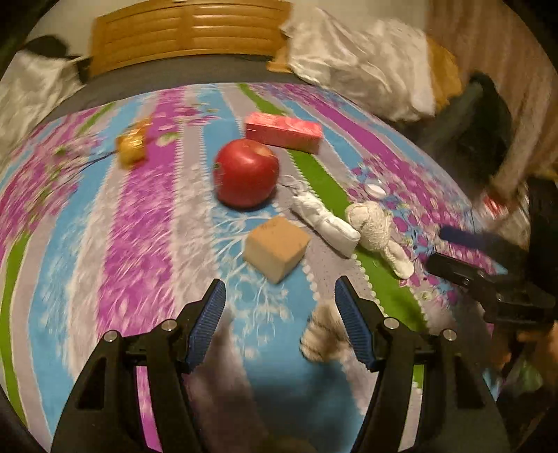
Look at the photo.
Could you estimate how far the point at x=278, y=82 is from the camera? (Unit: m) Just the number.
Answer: 0.713
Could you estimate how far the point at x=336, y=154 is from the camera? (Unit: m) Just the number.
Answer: 0.363
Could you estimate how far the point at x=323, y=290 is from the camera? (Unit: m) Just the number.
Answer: 0.185
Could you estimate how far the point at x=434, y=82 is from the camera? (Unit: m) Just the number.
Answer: 0.886
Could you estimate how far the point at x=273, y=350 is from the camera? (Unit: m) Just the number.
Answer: 0.144
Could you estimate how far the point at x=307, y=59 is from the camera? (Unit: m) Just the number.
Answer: 0.859
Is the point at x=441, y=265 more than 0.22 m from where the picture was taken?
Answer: no
